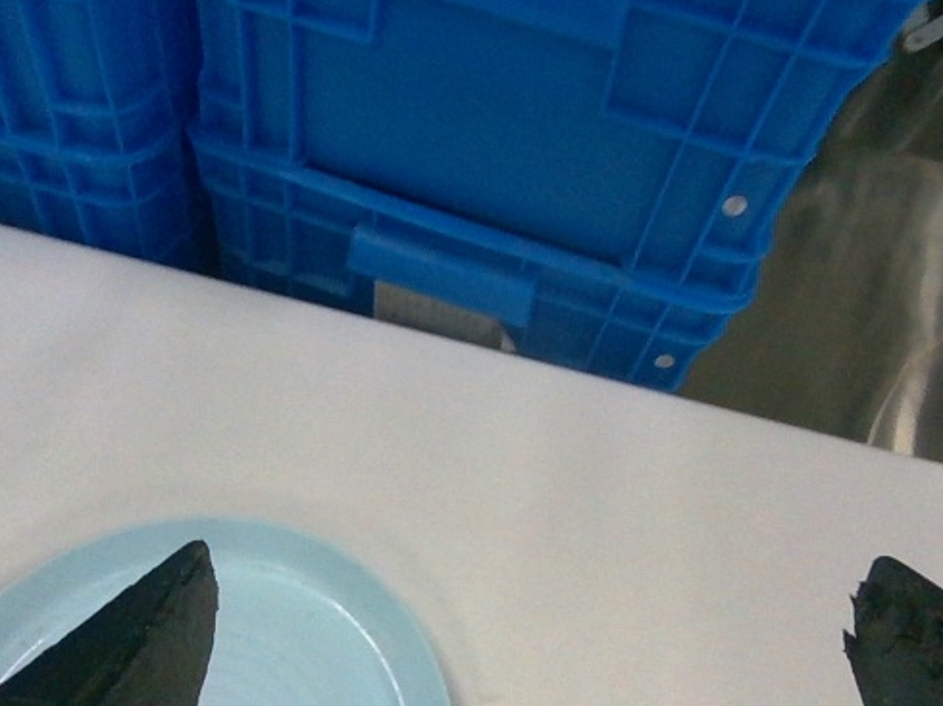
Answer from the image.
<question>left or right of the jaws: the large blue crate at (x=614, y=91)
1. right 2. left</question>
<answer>1. right</answer>
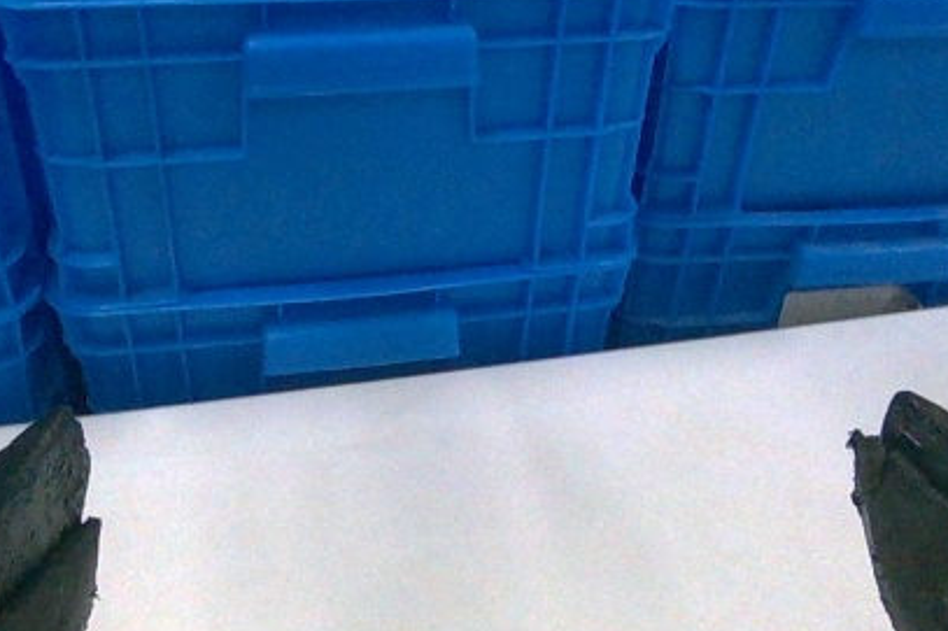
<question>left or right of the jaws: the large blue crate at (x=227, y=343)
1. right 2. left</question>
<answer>2. left</answer>
